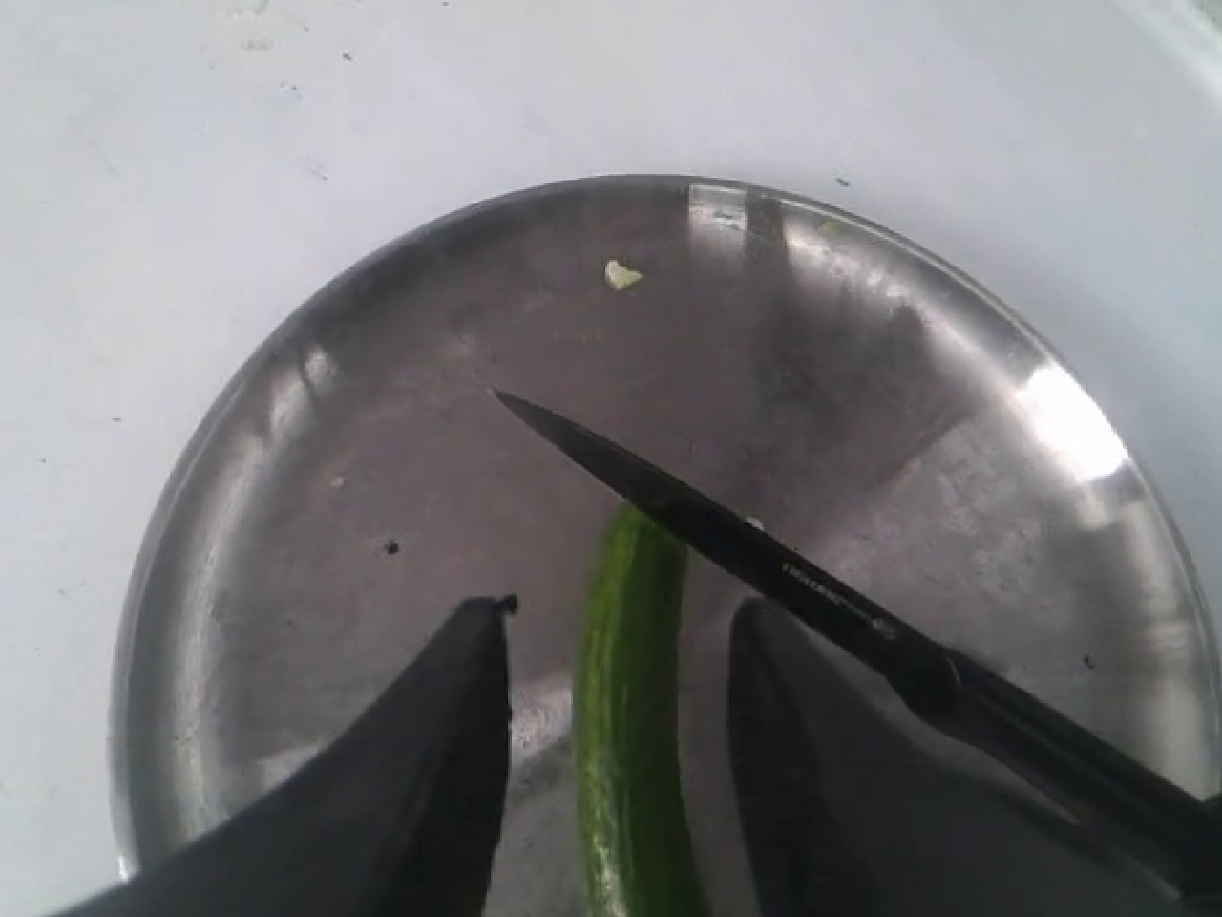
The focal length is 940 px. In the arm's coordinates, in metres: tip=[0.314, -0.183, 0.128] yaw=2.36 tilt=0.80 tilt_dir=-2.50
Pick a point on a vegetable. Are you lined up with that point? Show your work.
Vegetable: pixel (631, 747)
Spot straight below the gripper: (542, 750)
Gap right in the image ≈ 0.018 m
Gap up in the image ≈ -0.001 m
Image right, in the arm's axes = (cos(yaw), sin(yaw)) = (cos(2.36), sin(2.36)) = (-0.710, 0.704)
Image up, in the arm's axes = (-sin(yaw), cos(yaw)) = (-0.704, -0.710)
Move = gap right × image right + gap up × image up = 0.018 × (-0.710, 0.704) + (-0.001) × (-0.704, -0.710) = (-0.012, 0.013) m
Goal = tip + move = (0.314, -0.183) + (-0.012, 0.013) = (0.302, -0.170) m
Distance to move = √((-0.012)² + 0.013²) = 0.018 m
Lined up (within 0.02 m)? 0.018 < 0.02, so yes
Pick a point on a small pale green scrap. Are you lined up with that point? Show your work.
Small pale green scrap: pixel (621, 277)
Spot straight below the gripper: (542, 750)
Gap right in the image ≈ 0.019 m
Gap up in the image ≈ 0.131 m
Image right, in the arm's axes = (cos(yaw), sin(yaw)) = (cos(2.36), sin(2.36)) = (-0.710, 0.704)
Image up, in the arm's axes = (-sin(yaw), cos(yaw)) = (-0.704, -0.710)
Move = gap right × image right + gap up × image up = 0.019 × (-0.710, 0.704) + 0.131 × (-0.704, -0.710) = (-0.106, -0.080) m
Goal = tip + move = (0.314, -0.183) + (-0.106, -0.080) = (0.208, -0.263) m
Distance to move = √((-0.106)² + (-0.080)²) = 0.133 m
Lined up (within 0.02 m)? 0.133 ≥ 0.02, so no
